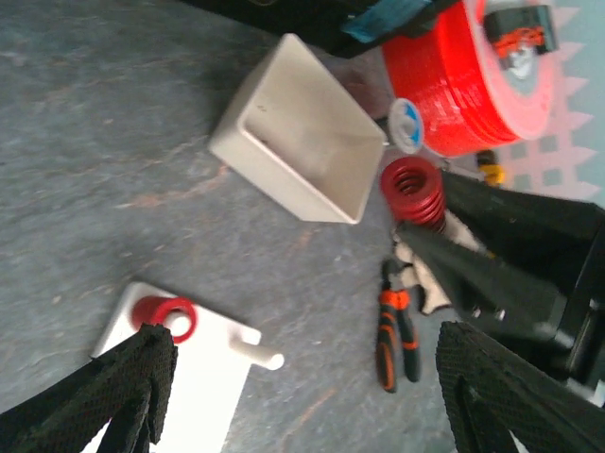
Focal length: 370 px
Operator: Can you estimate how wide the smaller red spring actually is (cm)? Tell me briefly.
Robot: Approximately 3.0 cm.
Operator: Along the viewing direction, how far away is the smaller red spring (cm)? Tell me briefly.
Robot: 19.6 cm or so.
